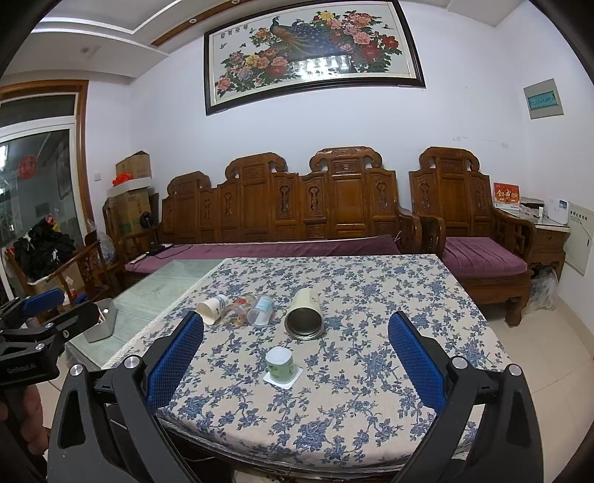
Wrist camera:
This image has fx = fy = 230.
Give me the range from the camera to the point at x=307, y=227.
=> Estimated at 64.9in.
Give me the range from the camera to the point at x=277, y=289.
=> Estimated at 30.3in.
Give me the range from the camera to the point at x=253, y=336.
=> Estimated at 21.4in.
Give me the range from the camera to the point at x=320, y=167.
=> Estimated at 62.8in.
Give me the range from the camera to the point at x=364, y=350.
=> Estimated at 17.8in.
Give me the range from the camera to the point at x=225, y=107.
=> Estimated at 63.5in.
